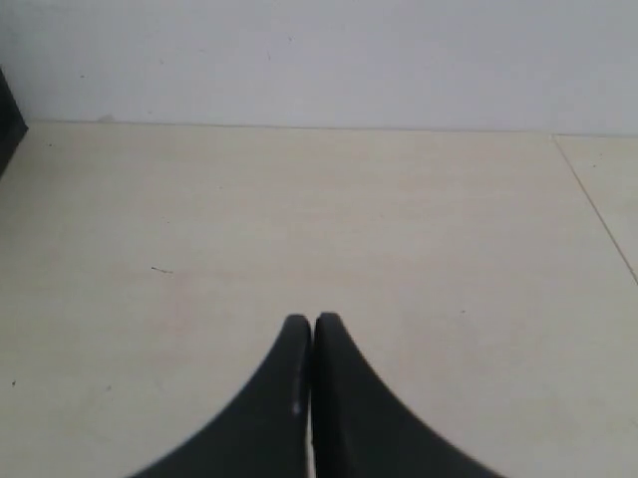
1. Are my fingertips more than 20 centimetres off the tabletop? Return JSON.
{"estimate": true}
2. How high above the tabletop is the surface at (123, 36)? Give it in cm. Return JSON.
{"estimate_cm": 11.9}
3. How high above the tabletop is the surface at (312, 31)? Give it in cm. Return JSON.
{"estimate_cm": 13.5}
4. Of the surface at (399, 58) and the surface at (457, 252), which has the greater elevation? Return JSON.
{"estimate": "surface at (399, 58)"}
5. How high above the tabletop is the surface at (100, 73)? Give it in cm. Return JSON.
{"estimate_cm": 7.1}
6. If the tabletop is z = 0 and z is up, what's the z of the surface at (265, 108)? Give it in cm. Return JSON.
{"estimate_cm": 3.1}
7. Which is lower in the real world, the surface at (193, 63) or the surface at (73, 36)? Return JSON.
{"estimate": "surface at (193, 63)"}
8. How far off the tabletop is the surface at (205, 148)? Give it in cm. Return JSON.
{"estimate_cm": 0.0}
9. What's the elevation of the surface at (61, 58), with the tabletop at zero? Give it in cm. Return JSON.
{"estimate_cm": 8.8}
